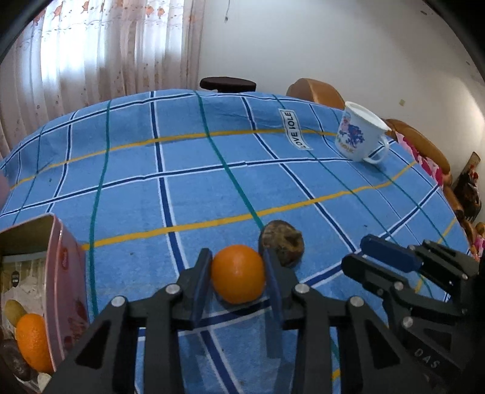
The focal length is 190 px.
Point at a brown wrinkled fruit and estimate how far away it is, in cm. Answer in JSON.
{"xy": [283, 242], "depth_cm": 13.0}
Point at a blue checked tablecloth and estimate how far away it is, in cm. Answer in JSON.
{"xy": [212, 188], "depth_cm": 19.1}
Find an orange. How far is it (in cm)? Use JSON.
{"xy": [238, 274], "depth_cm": 10.2}
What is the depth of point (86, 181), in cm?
17.5
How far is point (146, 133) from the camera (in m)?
0.234
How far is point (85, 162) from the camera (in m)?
0.194
